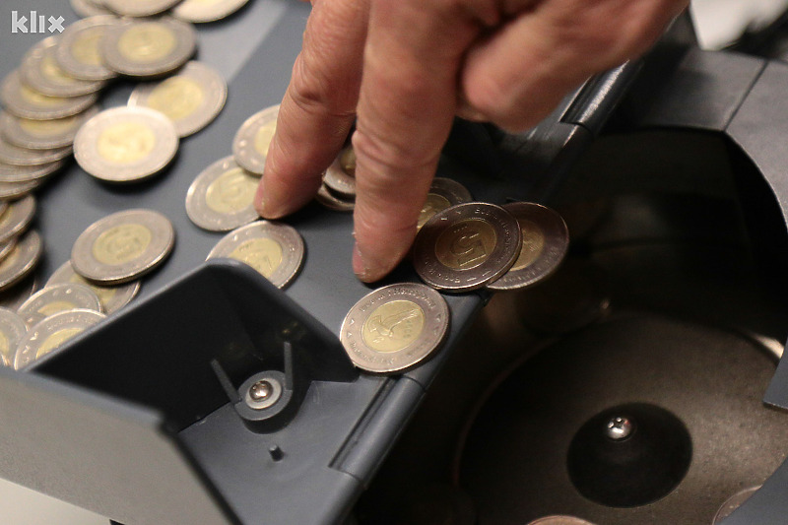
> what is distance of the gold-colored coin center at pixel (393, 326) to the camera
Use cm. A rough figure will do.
36 centimetres.
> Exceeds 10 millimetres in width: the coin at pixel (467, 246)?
Yes.
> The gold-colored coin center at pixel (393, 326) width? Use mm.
17 millimetres.
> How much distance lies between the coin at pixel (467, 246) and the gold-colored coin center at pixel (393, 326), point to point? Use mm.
32 millimetres.
